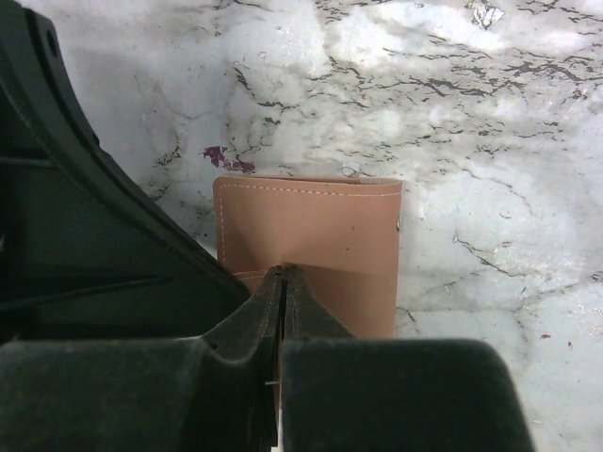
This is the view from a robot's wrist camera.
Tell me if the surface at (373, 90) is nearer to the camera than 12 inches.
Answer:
yes
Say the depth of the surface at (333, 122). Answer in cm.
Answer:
approx. 14.6 centimetres
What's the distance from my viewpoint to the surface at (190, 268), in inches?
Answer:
approx. 4.9 inches
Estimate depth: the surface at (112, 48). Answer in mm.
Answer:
approx. 164 millimetres
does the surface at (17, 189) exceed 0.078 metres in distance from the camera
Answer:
yes
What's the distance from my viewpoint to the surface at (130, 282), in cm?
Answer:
approx. 11.7 centimetres
